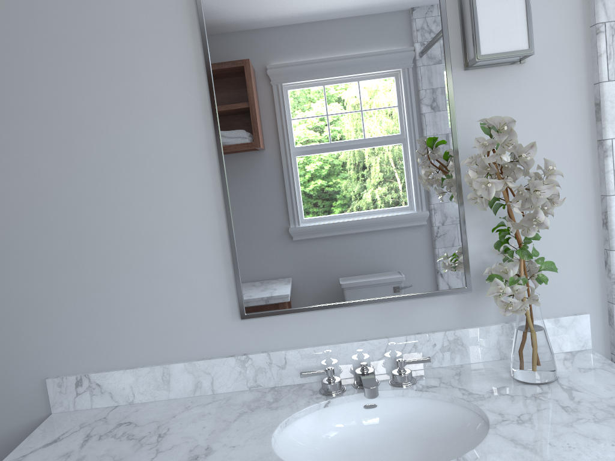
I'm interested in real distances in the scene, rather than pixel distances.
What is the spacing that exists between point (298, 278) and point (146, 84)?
716mm

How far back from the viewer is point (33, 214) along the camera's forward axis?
1.58 metres

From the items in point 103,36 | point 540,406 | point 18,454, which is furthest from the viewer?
point 103,36

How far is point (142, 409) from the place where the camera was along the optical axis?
1.58 metres

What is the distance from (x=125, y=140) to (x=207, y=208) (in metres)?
0.31

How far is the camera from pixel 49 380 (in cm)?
162

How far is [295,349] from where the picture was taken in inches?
63.5

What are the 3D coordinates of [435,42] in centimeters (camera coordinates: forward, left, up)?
(151, -36, 53)

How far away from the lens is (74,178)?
157 centimetres

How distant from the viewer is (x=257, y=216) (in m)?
1.56

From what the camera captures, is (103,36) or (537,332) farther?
(103,36)

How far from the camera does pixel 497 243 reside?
1441 millimetres

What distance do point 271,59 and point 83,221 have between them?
730 millimetres

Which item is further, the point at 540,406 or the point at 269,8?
the point at 269,8

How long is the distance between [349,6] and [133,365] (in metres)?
1.24

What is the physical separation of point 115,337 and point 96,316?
8cm

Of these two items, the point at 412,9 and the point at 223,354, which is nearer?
the point at 412,9

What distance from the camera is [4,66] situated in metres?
1.54

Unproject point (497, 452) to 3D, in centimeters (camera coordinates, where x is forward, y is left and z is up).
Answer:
(112, -40, -47)

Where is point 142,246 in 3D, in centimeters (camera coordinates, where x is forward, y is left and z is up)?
(159, 49, -5)

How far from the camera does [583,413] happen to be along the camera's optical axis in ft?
4.07

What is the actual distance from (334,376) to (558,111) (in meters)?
1.01

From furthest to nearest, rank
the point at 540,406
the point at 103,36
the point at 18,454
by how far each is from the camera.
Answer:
the point at 103,36
the point at 18,454
the point at 540,406
